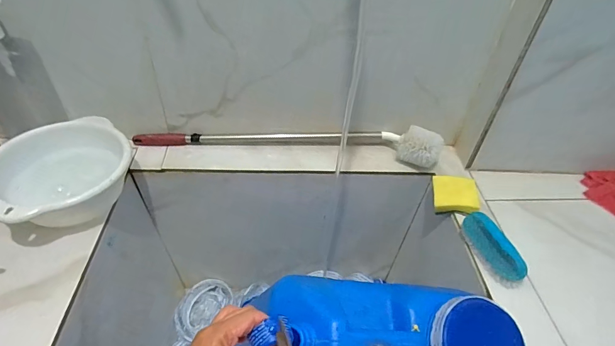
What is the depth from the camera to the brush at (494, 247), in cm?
58.3
